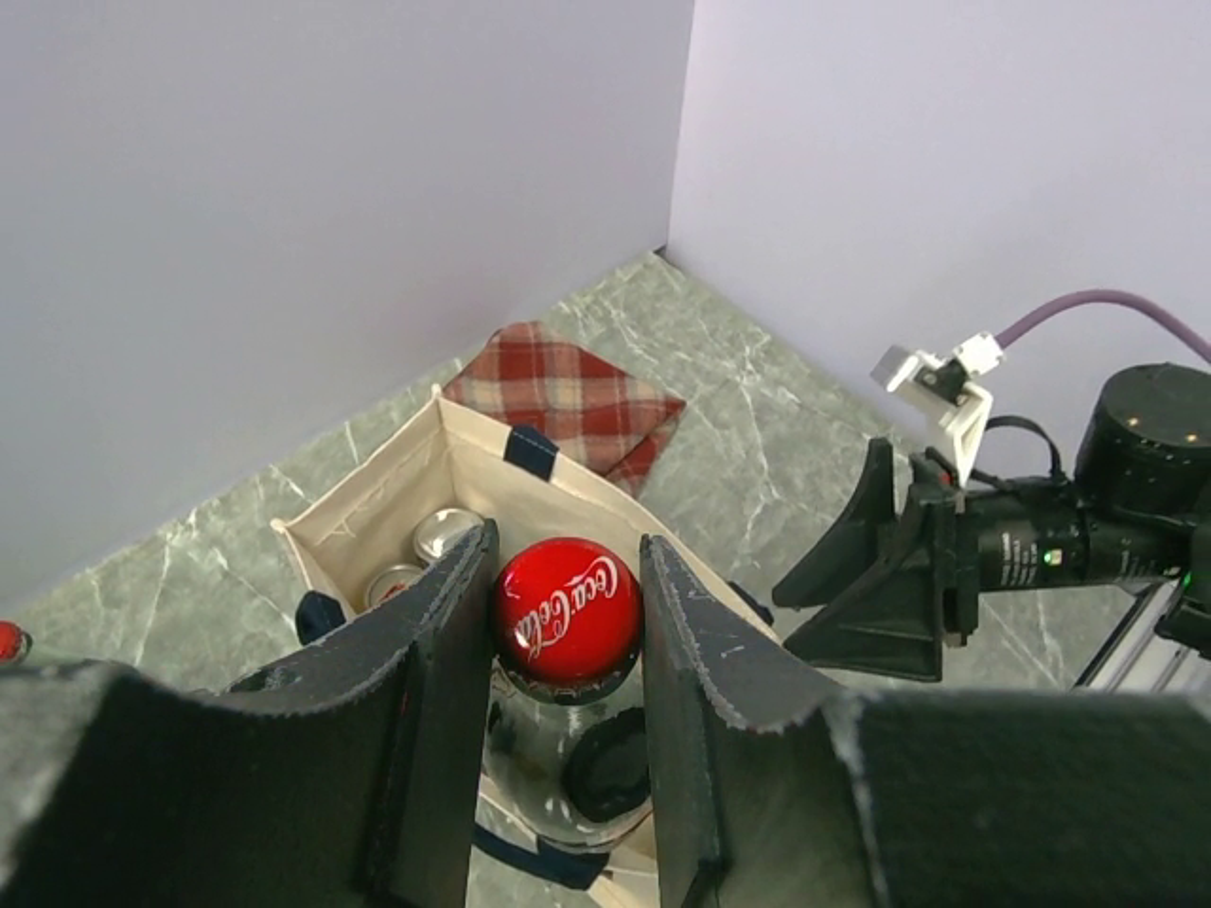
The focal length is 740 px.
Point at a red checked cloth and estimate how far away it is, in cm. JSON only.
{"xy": [536, 379], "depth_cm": 83.5}
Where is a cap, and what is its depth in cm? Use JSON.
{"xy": [570, 600], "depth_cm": 10.4}
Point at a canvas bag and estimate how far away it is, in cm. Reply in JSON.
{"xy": [443, 462], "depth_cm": 55.2}
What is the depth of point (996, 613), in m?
0.717
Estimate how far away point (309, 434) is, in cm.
81.1
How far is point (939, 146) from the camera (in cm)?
67.8
